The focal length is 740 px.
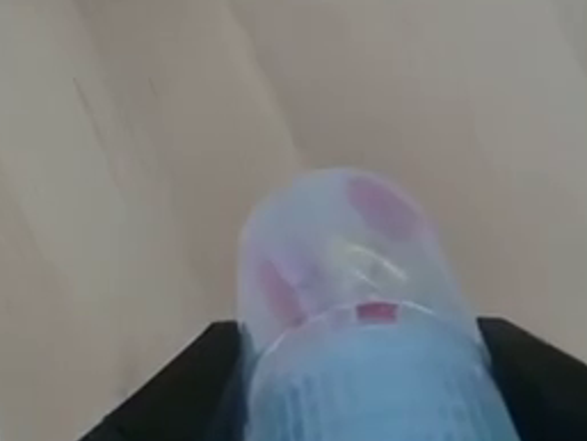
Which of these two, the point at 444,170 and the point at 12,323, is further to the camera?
the point at 12,323

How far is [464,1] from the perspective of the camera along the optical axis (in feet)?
0.77

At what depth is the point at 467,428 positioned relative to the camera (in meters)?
0.08

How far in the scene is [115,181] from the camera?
0.25 m

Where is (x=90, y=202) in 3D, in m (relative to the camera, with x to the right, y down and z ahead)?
(-0.070, -0.006, 0.252)

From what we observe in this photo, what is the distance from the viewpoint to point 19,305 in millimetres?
257

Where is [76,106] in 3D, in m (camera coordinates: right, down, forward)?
(-0.074, -0.039, 0.250)

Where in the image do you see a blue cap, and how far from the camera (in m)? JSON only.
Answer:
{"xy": [362, 419], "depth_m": 0.077}

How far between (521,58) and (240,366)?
17.7cm

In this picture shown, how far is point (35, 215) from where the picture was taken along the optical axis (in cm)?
25.5

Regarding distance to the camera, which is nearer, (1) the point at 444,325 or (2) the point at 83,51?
(1) the point at 444,325

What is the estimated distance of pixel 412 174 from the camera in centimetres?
23.8

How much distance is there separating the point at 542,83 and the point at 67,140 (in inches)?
6.23

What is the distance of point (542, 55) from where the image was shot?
233 mm

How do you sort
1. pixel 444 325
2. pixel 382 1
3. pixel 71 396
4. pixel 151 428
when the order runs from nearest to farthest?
pixel 151 428, pixel 444 325, pixel 382 1, pixel 71 396

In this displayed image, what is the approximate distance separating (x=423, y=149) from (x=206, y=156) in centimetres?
7.2

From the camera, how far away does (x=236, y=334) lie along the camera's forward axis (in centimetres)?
9.7
